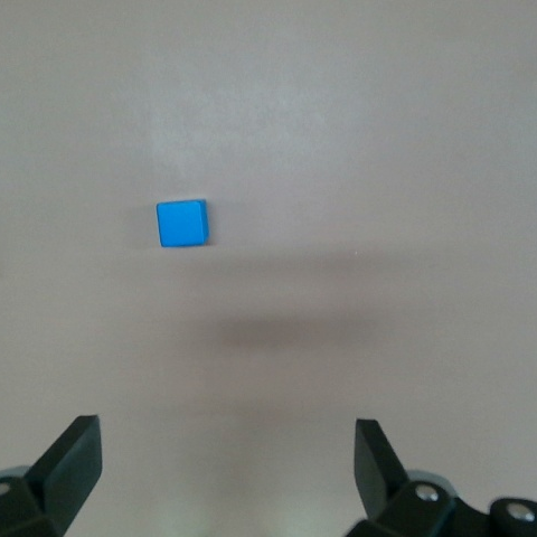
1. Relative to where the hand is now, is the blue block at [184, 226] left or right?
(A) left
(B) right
A
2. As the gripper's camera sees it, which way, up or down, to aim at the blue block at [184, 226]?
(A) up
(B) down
A
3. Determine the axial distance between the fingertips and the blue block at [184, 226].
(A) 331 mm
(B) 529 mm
A
